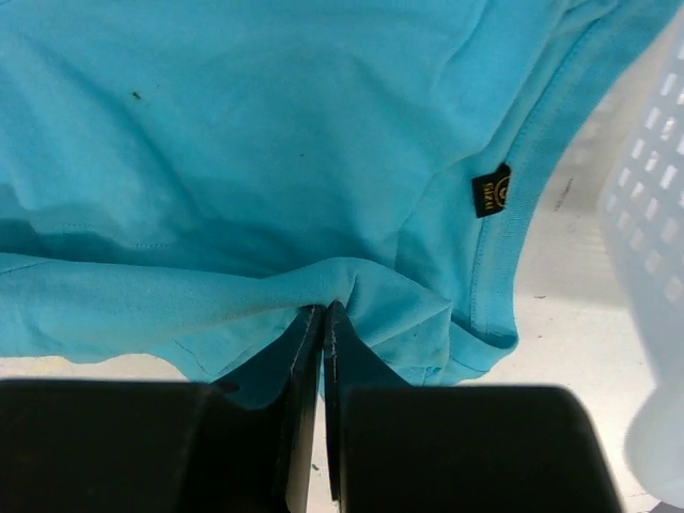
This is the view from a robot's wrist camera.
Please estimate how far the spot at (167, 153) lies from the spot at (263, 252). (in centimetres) approximately 5.4 centimeters
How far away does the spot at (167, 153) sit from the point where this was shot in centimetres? approximately 15.8 centimeters
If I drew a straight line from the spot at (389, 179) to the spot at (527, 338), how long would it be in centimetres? approximately 12.5 centimeters
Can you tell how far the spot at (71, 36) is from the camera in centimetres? approximately 13.4 centimeters
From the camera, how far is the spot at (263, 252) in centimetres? approximately 17.8 centimeters
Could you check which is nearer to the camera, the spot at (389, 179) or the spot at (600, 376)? the spot at (389, 179)
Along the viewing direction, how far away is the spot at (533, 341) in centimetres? approximately 22.4 centimeters
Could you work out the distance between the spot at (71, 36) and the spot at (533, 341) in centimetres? approximately 24.1 centimeters
